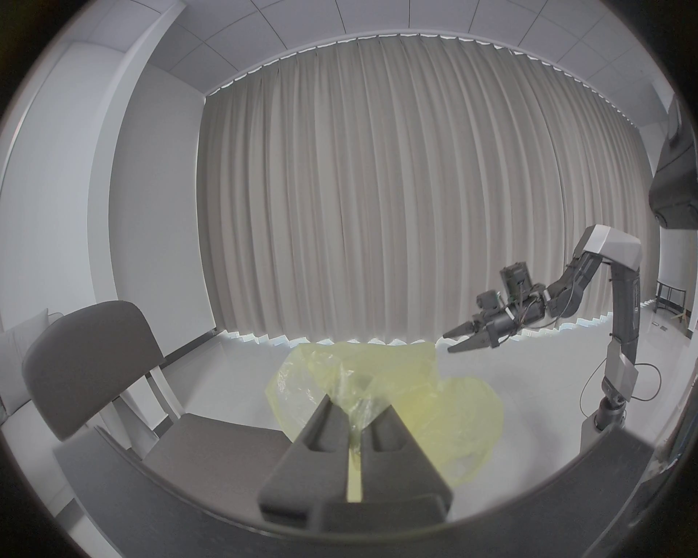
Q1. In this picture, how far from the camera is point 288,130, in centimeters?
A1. About 131.4 centimeters.

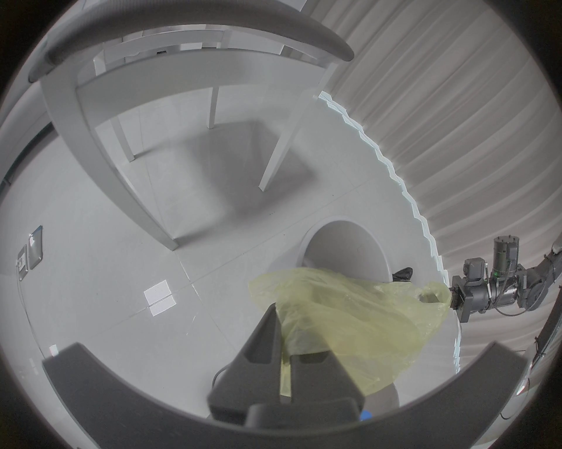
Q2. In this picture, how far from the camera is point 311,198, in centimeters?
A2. About 57.7 centimeters.

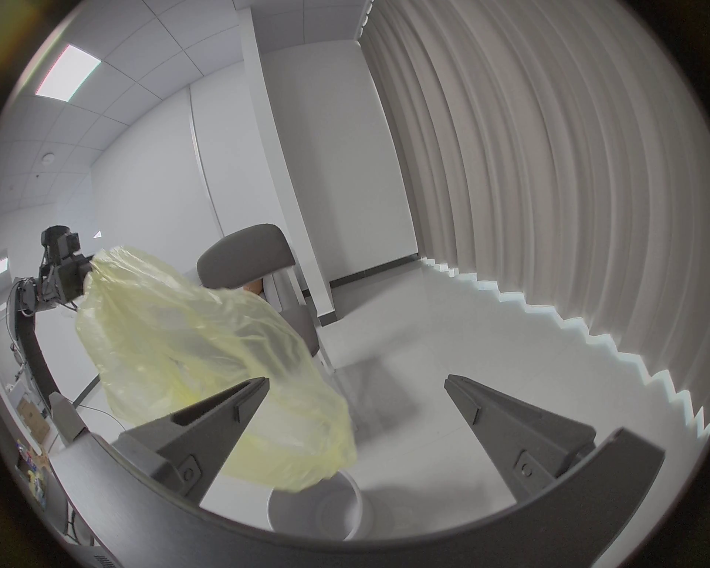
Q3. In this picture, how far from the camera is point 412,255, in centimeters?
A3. About 220.6 centimeters.

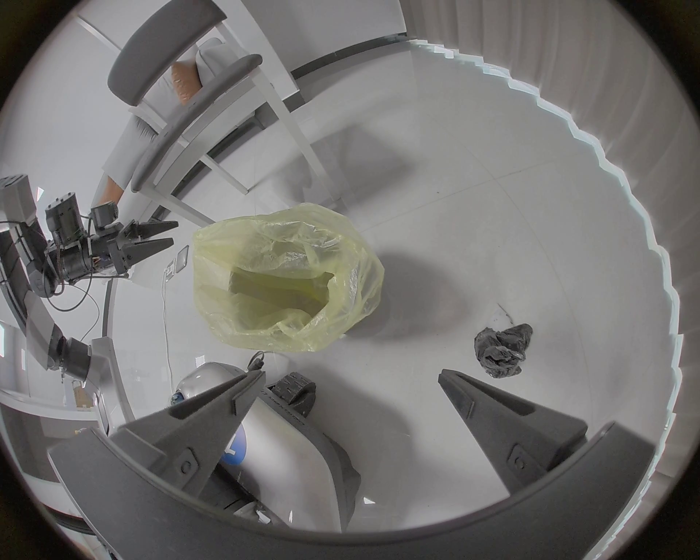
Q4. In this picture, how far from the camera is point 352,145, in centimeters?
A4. About 62.2 centimeters.

